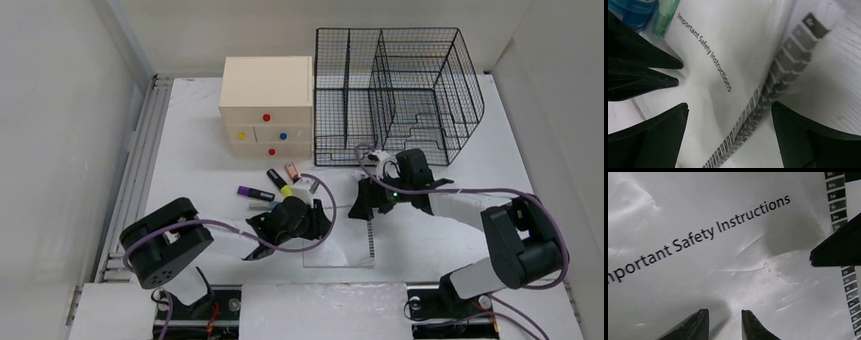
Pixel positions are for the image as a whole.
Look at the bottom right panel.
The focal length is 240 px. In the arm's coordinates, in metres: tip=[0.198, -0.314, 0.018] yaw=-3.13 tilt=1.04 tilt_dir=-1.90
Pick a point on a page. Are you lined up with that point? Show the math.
Page: at (718, 249)
Spot straight below the gripper: (715, 313)
Offset right in the image ≈ 0.003 m
Offset up in the image ≈ 0.044 m
Image right, in the arm's axes = (cos(yaw), sin(yaw)) = (cos(-3.13), sin(-3.13)) = (-1.000, -0.012)
Image up, in the arm's axes = (-sin(yaw), cos(yaw)) = (0.012, -1.000)
Move = offset right × image right + offset up × image up = 0.003 × (-1.000, -0.012) + 0.044 × (0.012, -1.000) = (-0.002, -0.044) m
Target = tip + move = (0.198, -0.314) + (-0.002, -0.044) = (0.196, -0.358) m
Distance to move = √((-0.002)² + (-0.044)²) = 0.044 m
Lined up (within 0.02 m)? 0.044 ≥ 0.02, so no
